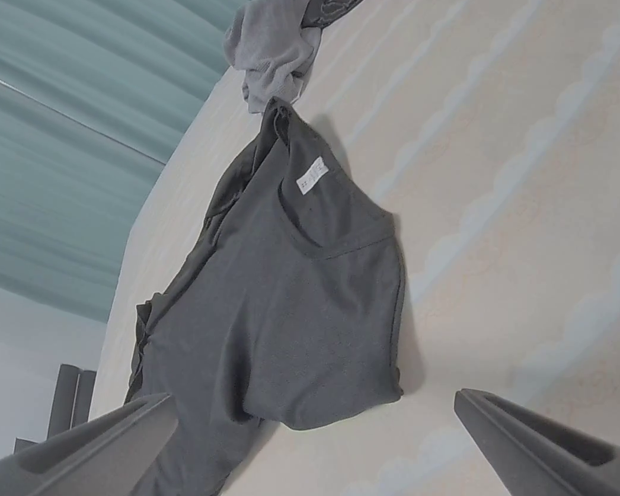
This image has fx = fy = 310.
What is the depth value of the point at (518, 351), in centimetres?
Roughly 11.3 centimetres.
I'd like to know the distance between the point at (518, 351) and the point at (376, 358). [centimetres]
I get 7.0 centimetres.
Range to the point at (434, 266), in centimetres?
Roughly 16.1 centimetres.
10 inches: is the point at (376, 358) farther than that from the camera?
no
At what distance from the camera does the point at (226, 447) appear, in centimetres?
It's roughly 19.6 centimetres from the lens.
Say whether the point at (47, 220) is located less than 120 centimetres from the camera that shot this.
no
